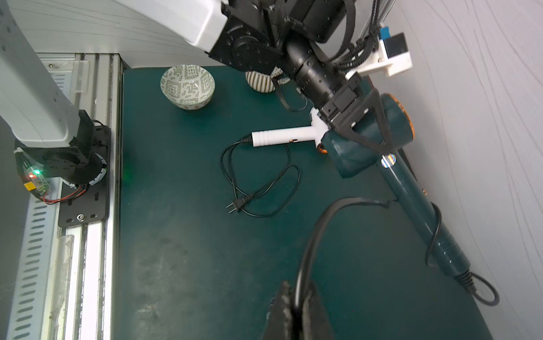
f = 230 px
| distance between the surface at column 71, row 284 and the surface at column 116, row 39 | 20 inches |
| viewer distance to the surface at column 311, row 289 | 3 inches |
| distance camera to the surface at column 116, row 39 | 24 inches |
